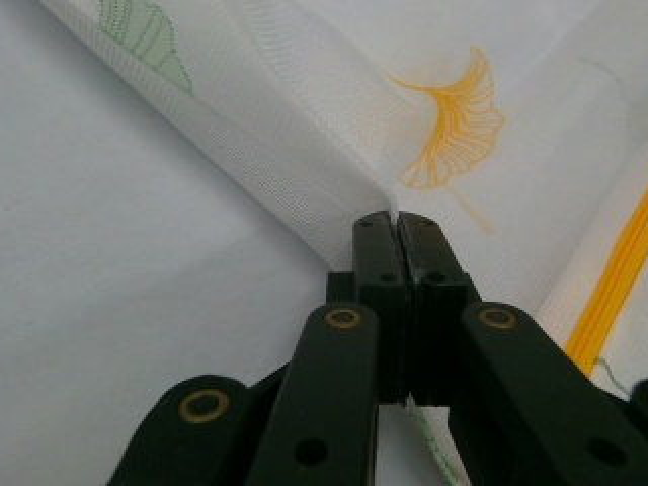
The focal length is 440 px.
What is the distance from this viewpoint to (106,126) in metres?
0.114

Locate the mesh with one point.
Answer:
(325, 191)

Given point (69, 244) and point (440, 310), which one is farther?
point (69, 244)

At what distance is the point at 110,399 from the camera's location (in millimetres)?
96

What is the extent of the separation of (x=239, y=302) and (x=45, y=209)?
0.049 m

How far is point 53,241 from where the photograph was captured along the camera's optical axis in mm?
101

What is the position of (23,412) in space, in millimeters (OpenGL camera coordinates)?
(-61, -34, -92)

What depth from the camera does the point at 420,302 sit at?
0.269 ft

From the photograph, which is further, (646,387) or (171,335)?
(171,335)

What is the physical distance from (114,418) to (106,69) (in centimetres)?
8.7

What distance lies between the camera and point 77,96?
0.114m

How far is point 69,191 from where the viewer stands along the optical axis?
106 mm

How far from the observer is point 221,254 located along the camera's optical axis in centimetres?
11.4

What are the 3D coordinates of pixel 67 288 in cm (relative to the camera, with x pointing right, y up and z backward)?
(-5.6, -1.0, -10.0)

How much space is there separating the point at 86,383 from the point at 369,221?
7.2 centimetres

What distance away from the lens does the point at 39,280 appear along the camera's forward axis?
0.323 feet

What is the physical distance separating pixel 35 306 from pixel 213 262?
1.51 inches

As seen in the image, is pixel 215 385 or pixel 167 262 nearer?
pixel 215 385
